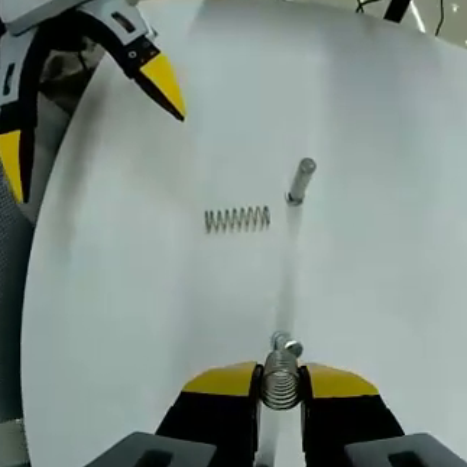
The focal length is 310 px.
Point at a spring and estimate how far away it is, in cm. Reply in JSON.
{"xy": [239, 219], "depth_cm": 25.1}
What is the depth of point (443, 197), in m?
0.279
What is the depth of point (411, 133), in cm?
29.7
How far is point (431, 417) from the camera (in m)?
0.216
